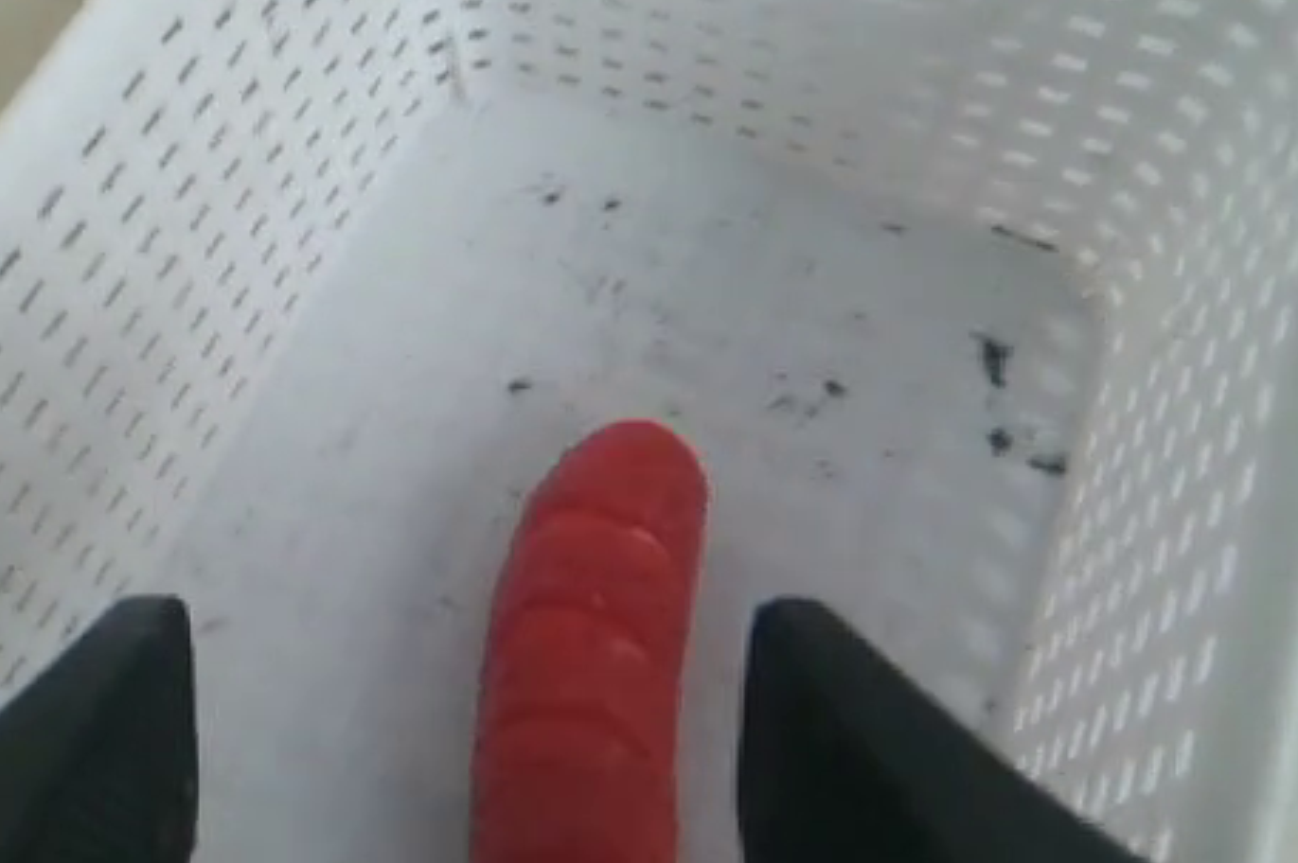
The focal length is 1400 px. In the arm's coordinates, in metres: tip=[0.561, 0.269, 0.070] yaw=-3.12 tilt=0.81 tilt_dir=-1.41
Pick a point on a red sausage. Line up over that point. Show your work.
Red sausage: at (589, 679)
Where the gripper would land: (532, 796)
Error right in the picture ~ 0.007 m
Error up in the picture ~ 0.014 m
Picture right, in the arm's axes = (cos(yaw), sin(yaw)) = (cos(-3.12), sin(-3.12)) = (-1.000, -0.022)
Picture up, in the arm's axes = (-sin(yaw), cos(yaw)) = (0.022, -1.000)
Move = error right * picture right + error up * picture up = 0.007 * (-1.000, -0.022) + 0.014 * (0.022, -1.000) = (-0.007, -0.014) m
Target = tip + move = (0.561, 0.269) + (-0.007, -0.014) = (0.554, 0.255) m
Length of the move = sqrt((-0.007)**2 + (-0.014)**2) = 0.016 m
Already lined up (within 0.02 m)? 0.016 < 0.02, so yes
